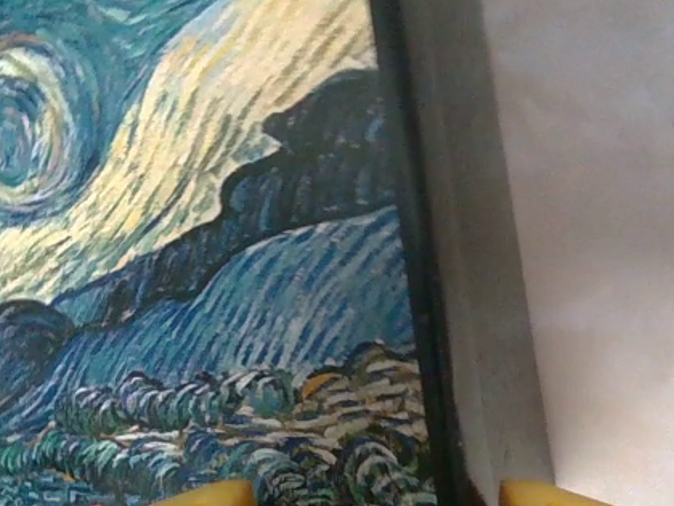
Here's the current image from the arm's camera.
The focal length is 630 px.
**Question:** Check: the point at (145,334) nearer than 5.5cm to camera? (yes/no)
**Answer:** no

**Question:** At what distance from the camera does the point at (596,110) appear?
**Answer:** 0.156m

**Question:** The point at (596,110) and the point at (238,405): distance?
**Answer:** 0.117m

